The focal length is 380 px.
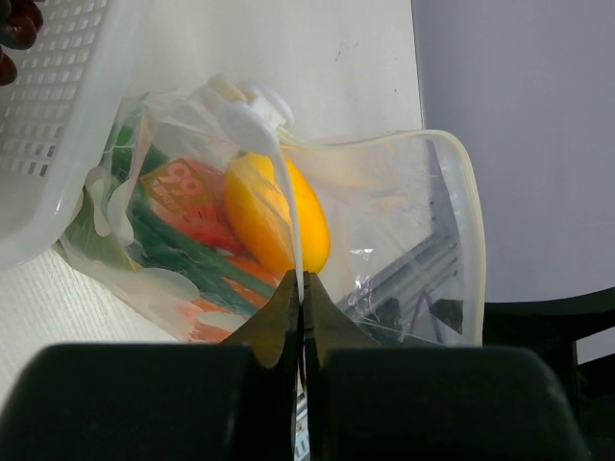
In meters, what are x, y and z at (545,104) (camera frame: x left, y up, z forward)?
(-0.341, 0.188, 0.535)

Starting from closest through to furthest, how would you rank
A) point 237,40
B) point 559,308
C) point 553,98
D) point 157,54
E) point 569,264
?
point 559,308 < point 157,54 < point 237,40 < point 553,98 < point 569,264

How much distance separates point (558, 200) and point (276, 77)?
0.47 metres

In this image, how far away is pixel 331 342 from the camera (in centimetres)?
8.0

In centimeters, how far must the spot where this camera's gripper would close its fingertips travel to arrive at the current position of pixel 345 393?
11.6

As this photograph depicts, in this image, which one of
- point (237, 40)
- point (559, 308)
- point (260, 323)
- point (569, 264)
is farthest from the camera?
point (569, 264)

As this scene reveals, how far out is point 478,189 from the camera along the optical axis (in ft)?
2.13

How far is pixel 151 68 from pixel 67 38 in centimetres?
9.7

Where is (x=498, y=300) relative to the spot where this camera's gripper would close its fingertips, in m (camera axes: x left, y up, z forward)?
(-0.360, -0.106, 0.555)

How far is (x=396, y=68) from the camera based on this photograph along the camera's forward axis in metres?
0.52

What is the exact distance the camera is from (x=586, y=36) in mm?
477

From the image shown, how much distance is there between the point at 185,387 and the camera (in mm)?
31

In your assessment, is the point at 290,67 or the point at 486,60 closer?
the point at 290,67

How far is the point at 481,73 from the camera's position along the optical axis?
1.893 ft

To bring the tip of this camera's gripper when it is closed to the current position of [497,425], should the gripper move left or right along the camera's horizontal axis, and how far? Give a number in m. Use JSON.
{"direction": "right", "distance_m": 0.017}

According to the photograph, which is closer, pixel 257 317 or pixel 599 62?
pixel 257 317

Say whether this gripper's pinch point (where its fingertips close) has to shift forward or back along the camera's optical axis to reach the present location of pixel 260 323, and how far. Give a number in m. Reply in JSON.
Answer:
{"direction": "back", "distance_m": 0.057}

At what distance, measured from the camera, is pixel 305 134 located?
42.2 centimetres

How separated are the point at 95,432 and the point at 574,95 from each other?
0.65 metres

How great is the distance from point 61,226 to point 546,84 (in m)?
0.61

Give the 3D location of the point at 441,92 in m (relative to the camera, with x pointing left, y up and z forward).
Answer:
(-0.225, 0.240, 0.631)

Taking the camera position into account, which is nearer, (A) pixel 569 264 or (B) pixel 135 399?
(B) pixel 135 399

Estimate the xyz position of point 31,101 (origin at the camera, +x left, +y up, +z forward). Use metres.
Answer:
(0.158, 0.075, 0.210)

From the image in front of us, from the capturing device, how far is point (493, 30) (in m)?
0.54

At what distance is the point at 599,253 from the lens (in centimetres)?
55.8

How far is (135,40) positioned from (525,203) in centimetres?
60.6

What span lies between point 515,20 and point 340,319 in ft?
1.98
